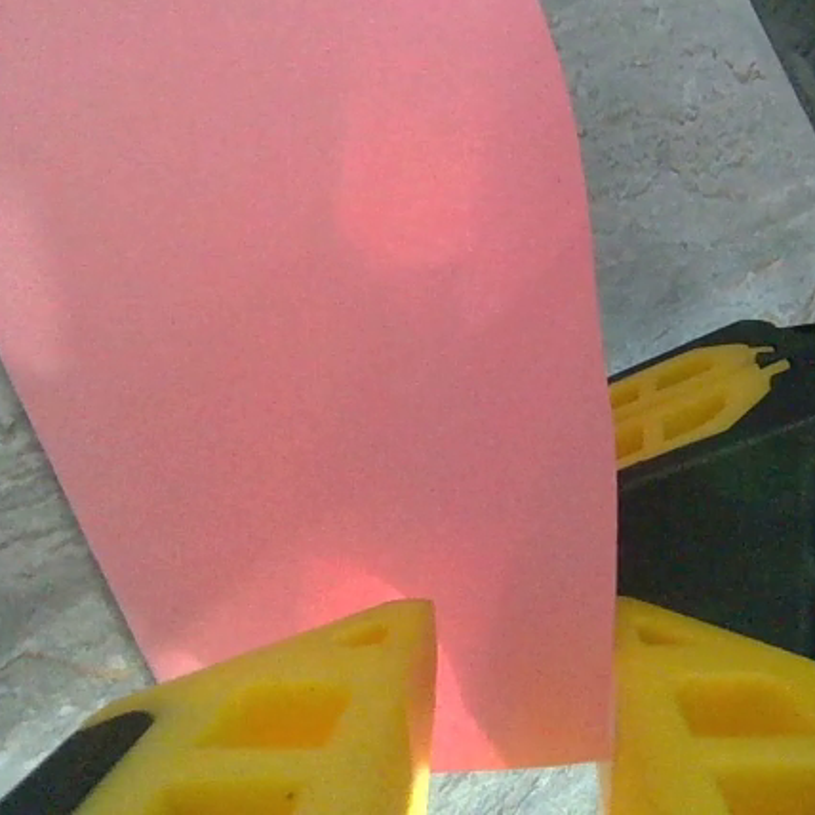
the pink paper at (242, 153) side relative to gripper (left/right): left
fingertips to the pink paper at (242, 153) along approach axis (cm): 1.5
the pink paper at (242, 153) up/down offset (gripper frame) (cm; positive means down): -5.7
